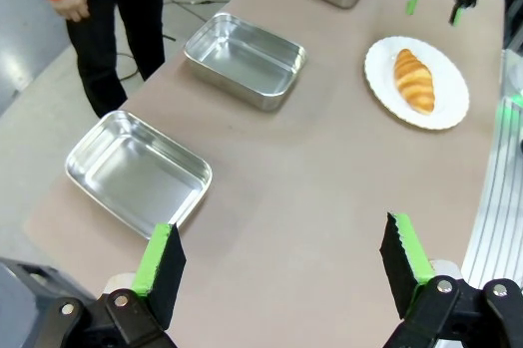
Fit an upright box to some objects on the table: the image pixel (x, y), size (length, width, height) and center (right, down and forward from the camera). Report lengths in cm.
- silver metal tray: [145, 178], [17.8, 12.6, 4.8], [-17.1, 0.3, 48.1] cm
- silver metal tray: [255, 65], [18.6, 13.5, 5.3], [-3.2, -18.5, 57.8] cm

